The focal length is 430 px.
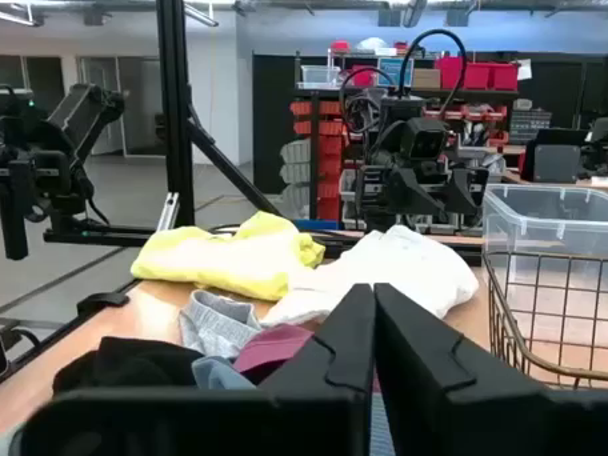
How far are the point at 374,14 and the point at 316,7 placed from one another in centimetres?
71.3

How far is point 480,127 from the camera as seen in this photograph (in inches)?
86.18

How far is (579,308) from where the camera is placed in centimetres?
45.1

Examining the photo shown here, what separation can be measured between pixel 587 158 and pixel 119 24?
5167 millimetres

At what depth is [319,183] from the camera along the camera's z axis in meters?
2.848

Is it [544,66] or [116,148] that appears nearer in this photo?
[544,66]

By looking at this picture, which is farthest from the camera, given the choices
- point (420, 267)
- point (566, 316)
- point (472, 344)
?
point (420, 267)

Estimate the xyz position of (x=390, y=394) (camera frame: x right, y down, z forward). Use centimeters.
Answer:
(1.7, 3.3, 8.5)

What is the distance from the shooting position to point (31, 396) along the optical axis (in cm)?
40.4

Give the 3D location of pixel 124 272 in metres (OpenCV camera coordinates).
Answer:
(-1.217, 0.303, 2.984)

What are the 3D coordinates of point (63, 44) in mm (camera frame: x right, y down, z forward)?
(-2846, -2176, 5175)

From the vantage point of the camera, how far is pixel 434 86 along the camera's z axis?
2.178 m

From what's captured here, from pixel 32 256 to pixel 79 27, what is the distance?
10.800 feet

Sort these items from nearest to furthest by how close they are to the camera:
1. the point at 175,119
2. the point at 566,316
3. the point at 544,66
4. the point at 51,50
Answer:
the point at 566,316 → the point at 175,119 → the point at 544,66 → the point at 51,50

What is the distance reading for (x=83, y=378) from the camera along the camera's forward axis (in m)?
0.379

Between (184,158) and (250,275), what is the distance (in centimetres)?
28.6

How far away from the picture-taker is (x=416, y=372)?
0.219 feet

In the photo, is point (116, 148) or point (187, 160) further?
point (116, 148)

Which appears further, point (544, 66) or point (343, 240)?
point (544, 66)

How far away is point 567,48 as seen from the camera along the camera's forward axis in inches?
185.51

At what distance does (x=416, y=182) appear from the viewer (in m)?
0.554

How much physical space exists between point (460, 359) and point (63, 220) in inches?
35.78

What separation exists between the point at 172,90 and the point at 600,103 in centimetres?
513.1
